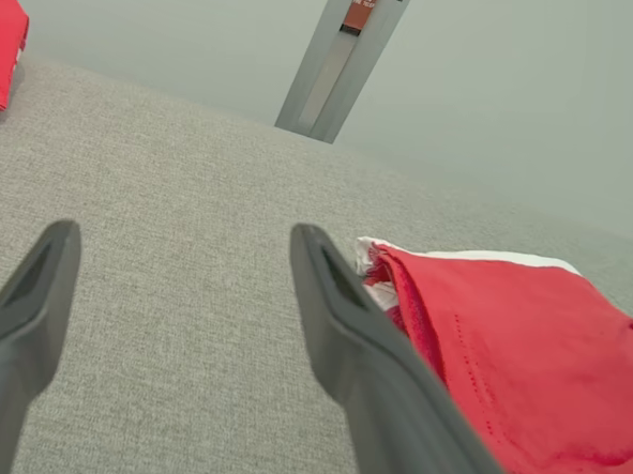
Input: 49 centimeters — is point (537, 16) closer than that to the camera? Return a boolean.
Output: False
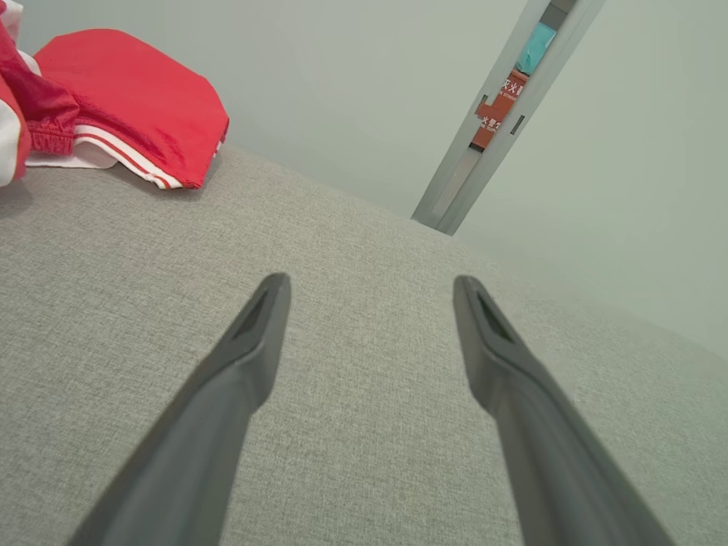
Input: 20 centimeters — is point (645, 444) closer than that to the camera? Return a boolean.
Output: False
